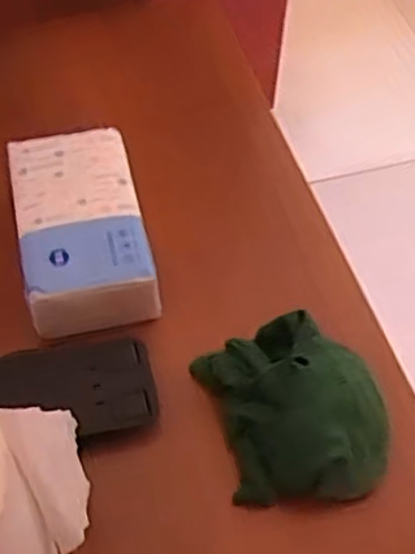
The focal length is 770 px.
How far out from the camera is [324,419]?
47.3 cm

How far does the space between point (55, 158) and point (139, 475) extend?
23.6 centimetres

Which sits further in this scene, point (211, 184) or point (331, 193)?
point (331, 193)

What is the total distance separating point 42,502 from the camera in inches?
15.74

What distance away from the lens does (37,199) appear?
0.544m

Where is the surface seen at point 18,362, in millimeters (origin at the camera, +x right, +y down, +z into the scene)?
(-131, 59, 527)

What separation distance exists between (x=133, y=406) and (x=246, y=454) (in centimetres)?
8.2

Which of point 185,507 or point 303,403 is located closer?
point 303,403

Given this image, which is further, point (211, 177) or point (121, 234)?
point (211, 177)

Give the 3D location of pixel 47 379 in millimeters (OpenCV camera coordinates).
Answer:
(-109, 69, 517)

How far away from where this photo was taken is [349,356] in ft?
1.648

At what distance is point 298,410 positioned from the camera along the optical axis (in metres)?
0.474

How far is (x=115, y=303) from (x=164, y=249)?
13.93 inches

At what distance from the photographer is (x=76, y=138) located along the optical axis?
1.886 feet

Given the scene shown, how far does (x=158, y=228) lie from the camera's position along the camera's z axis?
0.864m

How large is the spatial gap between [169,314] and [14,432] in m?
0.483

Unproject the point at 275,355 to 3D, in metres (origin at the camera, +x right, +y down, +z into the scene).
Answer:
(0.044, 0.052, 0.509)

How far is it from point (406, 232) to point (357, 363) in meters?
1.143

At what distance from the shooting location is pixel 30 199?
54.4 centimetres

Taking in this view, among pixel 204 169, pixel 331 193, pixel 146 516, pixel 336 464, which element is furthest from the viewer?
pixel 331 193

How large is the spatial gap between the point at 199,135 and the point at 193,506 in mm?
433

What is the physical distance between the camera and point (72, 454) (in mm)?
451

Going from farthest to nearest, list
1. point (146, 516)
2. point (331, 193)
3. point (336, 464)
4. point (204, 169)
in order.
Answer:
point (331, 193) → point (204, 169) → point (146, 516) → point (336, 464)
